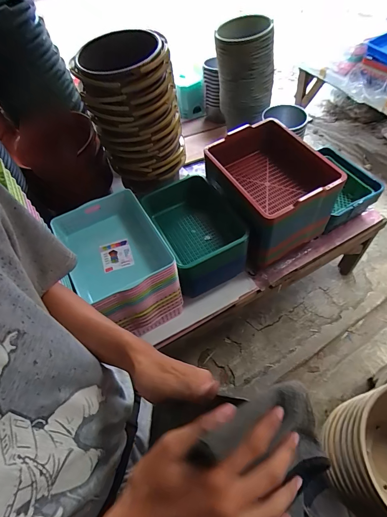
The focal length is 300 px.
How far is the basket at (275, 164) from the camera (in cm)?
101.6
